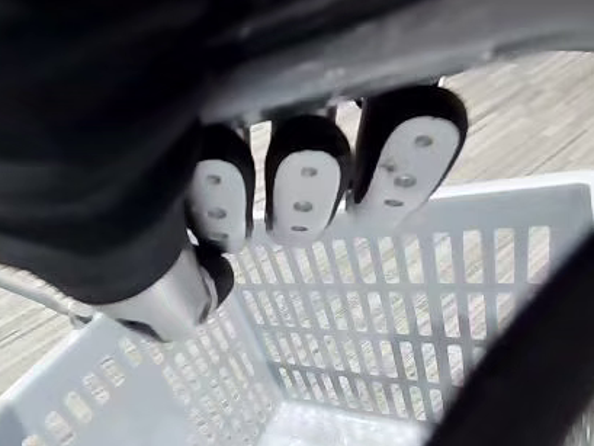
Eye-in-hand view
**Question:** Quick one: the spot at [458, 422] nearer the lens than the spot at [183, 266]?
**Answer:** Yes.

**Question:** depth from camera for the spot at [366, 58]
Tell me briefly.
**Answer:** 0.065 metres, roughly.

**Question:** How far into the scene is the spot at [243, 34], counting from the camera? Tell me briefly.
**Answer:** About 0.062 metres.

